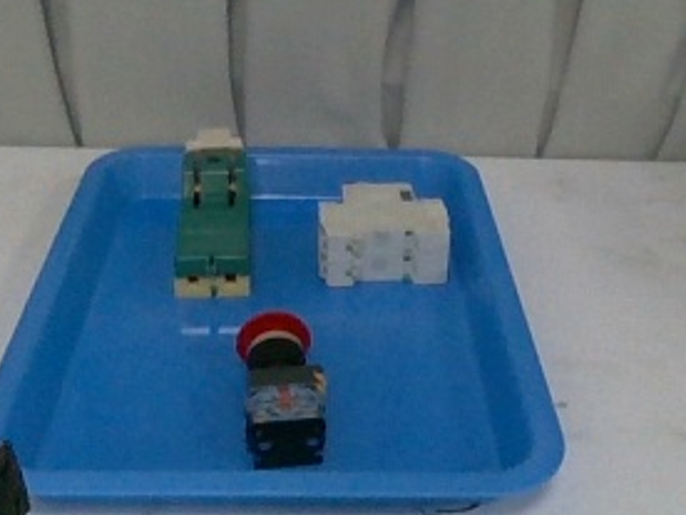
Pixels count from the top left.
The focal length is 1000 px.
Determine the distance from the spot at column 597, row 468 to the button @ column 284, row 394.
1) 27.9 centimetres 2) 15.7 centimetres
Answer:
2) 15.7 centimetres
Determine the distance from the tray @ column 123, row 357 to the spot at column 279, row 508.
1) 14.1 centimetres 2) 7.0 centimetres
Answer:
1) 14.1 centimetres
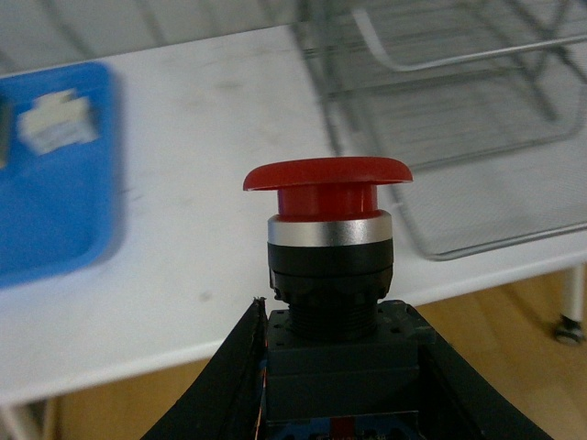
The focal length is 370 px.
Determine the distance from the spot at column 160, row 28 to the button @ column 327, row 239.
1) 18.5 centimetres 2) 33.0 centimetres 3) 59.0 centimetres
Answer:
3) 59.0 centimetres
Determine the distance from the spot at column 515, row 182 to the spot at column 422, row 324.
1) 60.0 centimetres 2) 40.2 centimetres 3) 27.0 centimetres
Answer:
2) 40.2 centimetres
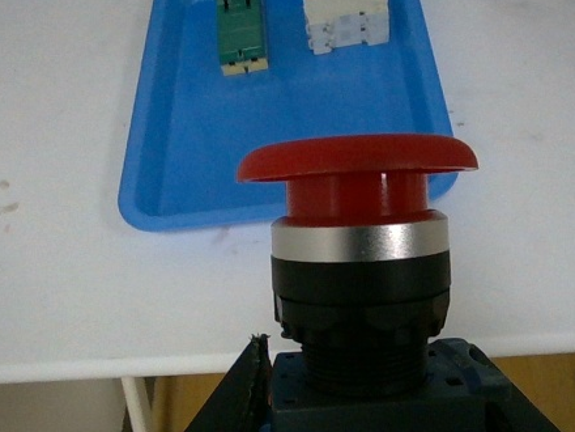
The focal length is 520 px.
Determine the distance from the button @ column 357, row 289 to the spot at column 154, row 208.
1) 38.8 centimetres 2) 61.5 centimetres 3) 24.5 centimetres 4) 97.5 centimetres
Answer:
1) 38.8 centimetres
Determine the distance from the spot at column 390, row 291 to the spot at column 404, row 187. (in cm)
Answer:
1.6 centimetres
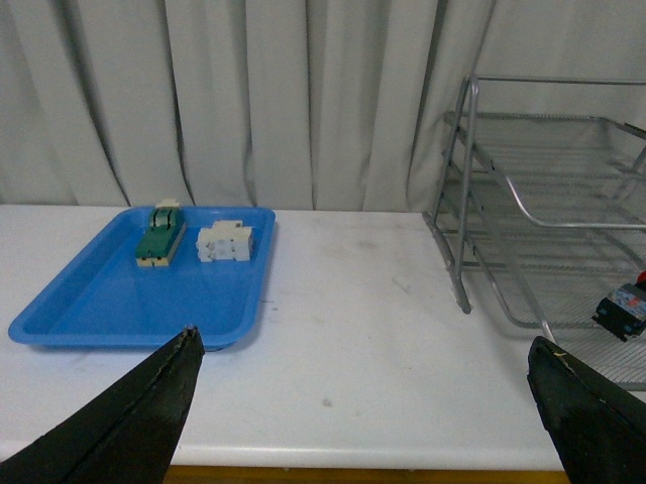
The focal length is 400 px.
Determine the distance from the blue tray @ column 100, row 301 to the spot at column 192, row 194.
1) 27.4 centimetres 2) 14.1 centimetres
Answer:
1) 27.4 centimetres
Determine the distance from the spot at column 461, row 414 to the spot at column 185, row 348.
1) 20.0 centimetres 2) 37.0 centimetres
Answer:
2) 37.0 centimetres
